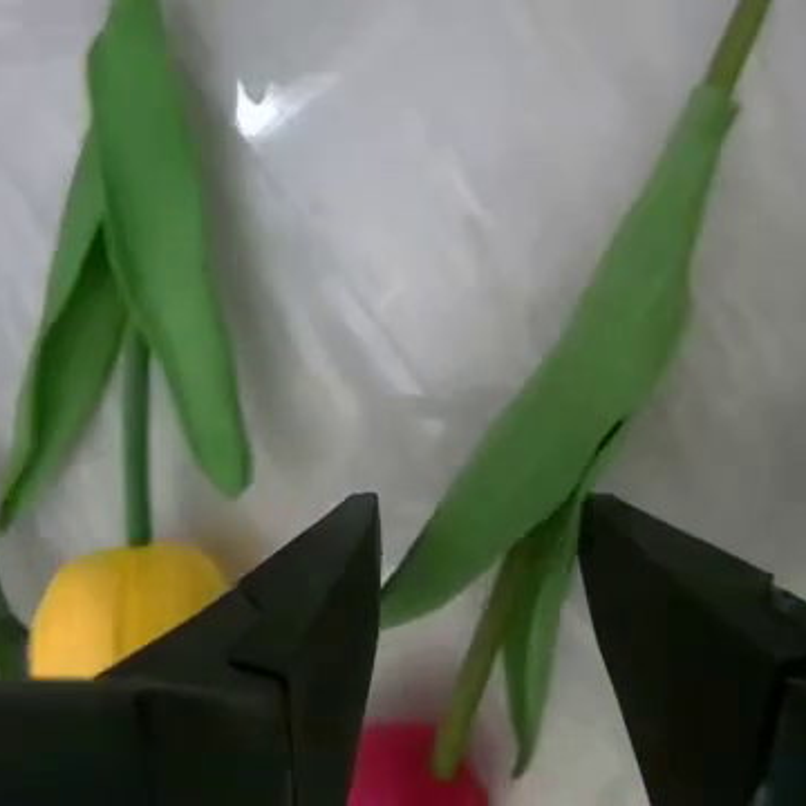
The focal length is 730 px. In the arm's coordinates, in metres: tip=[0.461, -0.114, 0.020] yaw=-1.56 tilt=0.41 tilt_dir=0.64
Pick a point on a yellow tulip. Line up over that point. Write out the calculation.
Yellow tulip: at (126, 592)
Where the gripper would land: (489, 537)
Error right in the picture ≈ -0.059 m
Error up in the picture ≈ -0.011 m
Picture right, in the arm's axes = (cos(yaw), sin(yaw)) = (cos(-1.56), sin(-1.56)) = (0.011, -1.000)
Picture up, in the arm's axes = (-sin(yaw), cos(yaw)) = (1.000, 0.011)
Move = error right * picture right + error up * picture up = -0.059 * (0.011, -1.000) + (-0.011) * (1.000, 0.011) = (-0.012, 0.059) m
Goal = tip + move = (0.461, -0.114) + (-0.012, 0.059) = (0.449, -0.055) m
Length of the move = sqrt((-0.012)^2 + 0.059^2) = 0.060 m
Lined up before moving (within 0.02 m)? 0.060 >= 0.02, so no
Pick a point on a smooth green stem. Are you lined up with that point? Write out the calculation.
Smooth green stem: at (135, 354)
Where the gripper would land: (489, 537)
Error right in the picture ≈ -0.068 m
Error up in the picture ≈ 0.029 m
Picture right, in the arm's axes = (cos(yaw), sin(yaw)) = (cos(-1.56), sin(-1.56)) = (0.011, -1.000)
Picture up, in the arm's axes = (-sin(yaw), cos(yaw)) = (1.000, 0.011)
Move = error right * picture right + error up * picture up = -0.068 * (0.011, -1.000) + 0.029 * (1.000, 0.011) = (0.028, 0.068) m
Goal = tip + move = (0.461, -0.114) + (0.028, 0.068) = (0.489, -0.046) m
Length of the move = sqrt(0.028^2 + 0.068^2) = 0.074 m
Lined up (within 0.02 m)? 0.074 >= 0.02, so no
